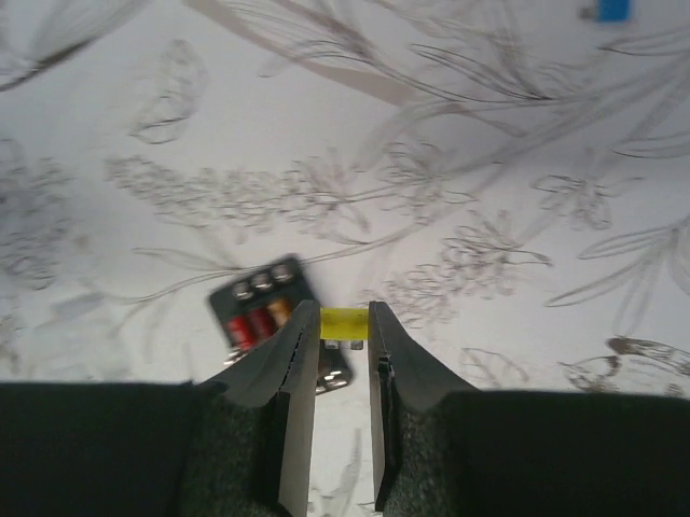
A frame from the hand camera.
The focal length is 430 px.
The spot at [637, 29] sits 7.2 inches from the camera.
Comparing the spot at [473, 69] and the spot at [290, 400], the more distant object is the spot at [473, 69].
The spot at [380, 156] is at a depth of 8.9 inches.
The real-world distance between the spot at [456, 74] and the spot at [473, 69] is approximately 0.3 inches.
Taking depth into account, the spot at [637, 29] and the spot at [74, 256] are 14.1 inches apart.
A string stretched from the spot at [380, 156] to the spot at [290, 400] would measure 7.0 inches.
Of the spot at [456, 74] and the spot at [31, 193], the shallower in depth is the spot at [456, 74].
The spot at [74, 256] sits 11.8 inches from the camera.
